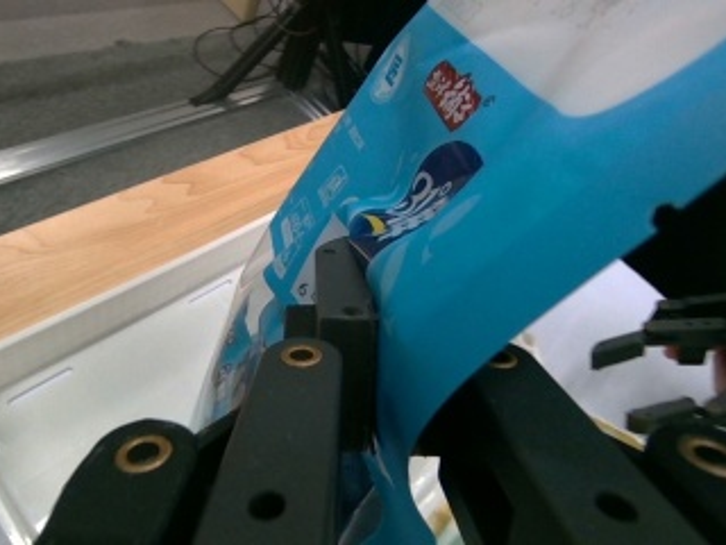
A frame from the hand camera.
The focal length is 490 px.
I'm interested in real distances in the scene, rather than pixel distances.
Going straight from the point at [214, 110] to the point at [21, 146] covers 533 mm.
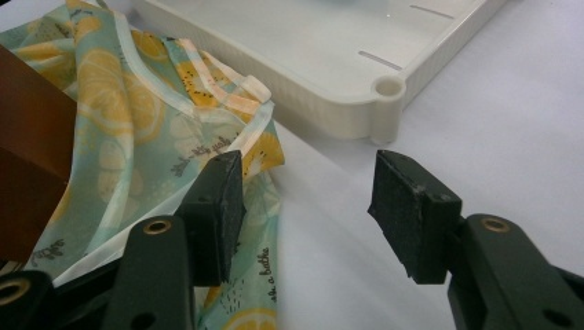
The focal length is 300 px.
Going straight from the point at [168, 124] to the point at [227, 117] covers 30 mm.
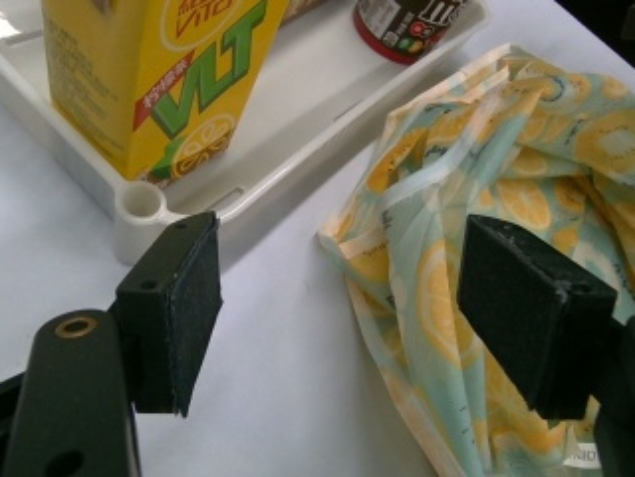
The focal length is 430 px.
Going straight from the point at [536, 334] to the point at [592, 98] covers 205 mm.
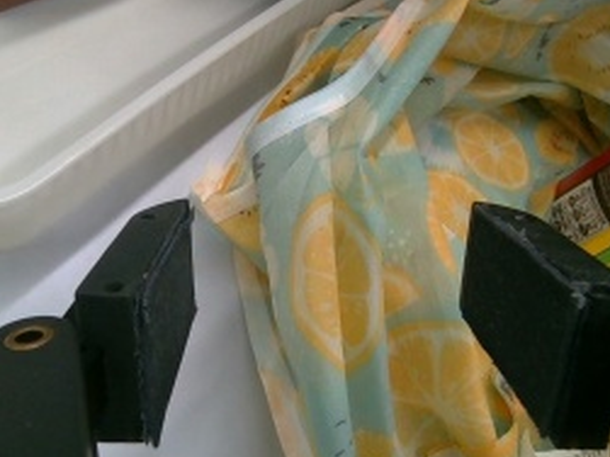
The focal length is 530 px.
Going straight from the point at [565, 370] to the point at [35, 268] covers 148 mm.
